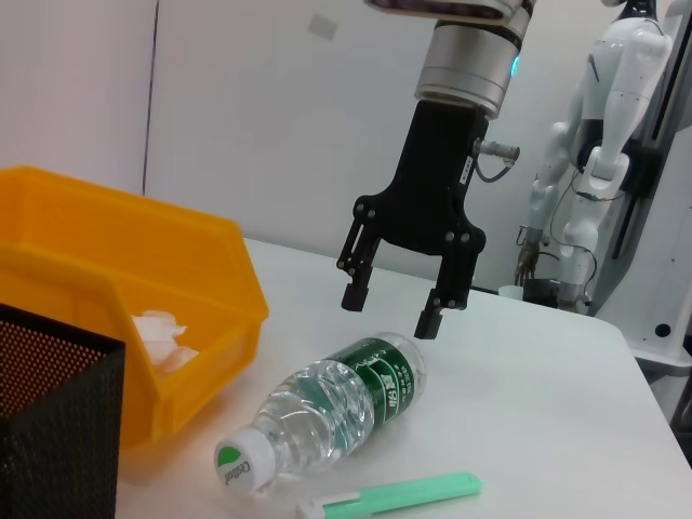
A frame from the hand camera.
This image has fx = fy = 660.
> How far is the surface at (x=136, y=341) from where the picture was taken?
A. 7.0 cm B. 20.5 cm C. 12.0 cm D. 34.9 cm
D
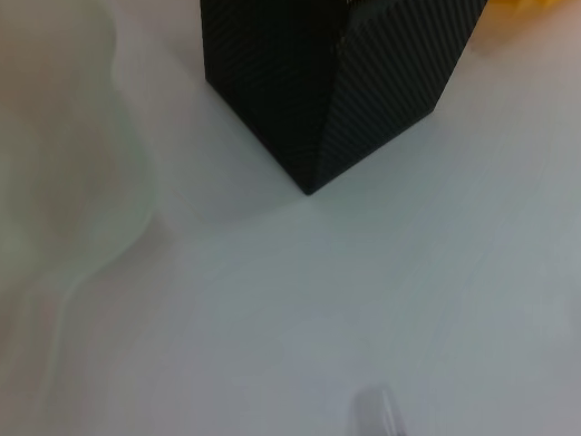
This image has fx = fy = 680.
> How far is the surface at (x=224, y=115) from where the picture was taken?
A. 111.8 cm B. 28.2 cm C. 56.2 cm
B
